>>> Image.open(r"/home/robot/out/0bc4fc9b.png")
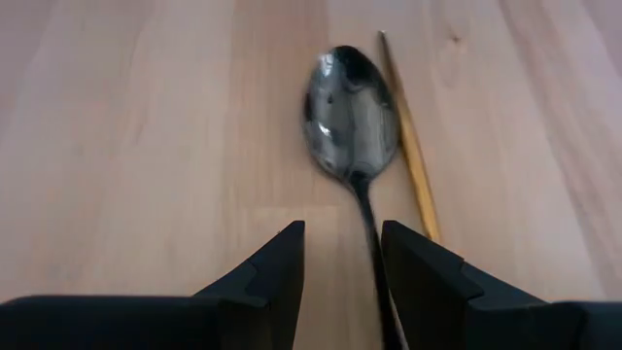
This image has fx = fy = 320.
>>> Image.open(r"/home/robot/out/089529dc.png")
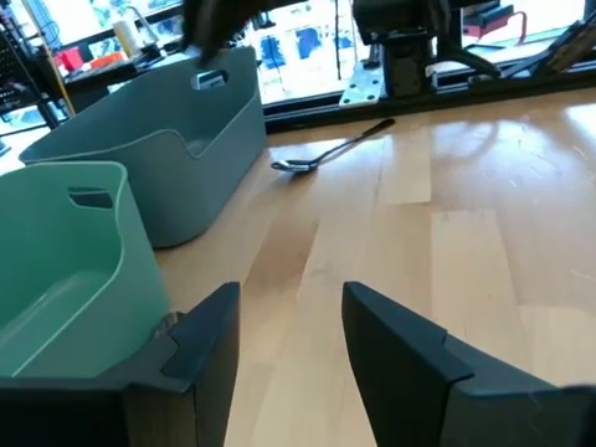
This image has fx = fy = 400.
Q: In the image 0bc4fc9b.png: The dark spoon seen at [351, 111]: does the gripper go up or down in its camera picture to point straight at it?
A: up
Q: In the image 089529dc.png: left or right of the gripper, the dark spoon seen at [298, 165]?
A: right
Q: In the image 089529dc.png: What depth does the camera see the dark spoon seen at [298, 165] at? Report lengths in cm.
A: 43.6
